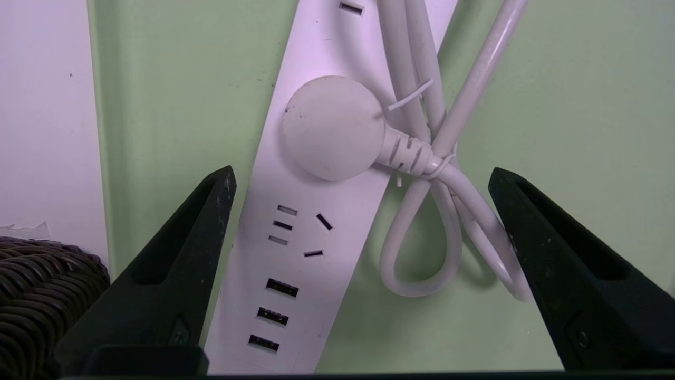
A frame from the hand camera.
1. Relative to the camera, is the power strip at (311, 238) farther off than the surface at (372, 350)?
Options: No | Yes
No
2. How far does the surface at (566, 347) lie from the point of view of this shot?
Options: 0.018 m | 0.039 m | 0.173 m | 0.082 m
0.082 m
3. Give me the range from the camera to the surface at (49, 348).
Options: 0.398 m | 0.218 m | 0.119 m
0.119 m
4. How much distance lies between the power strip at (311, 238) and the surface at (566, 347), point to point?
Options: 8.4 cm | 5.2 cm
8.4 cm
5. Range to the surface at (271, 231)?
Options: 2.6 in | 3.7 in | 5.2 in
5.2 in
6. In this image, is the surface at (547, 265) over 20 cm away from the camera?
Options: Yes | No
No
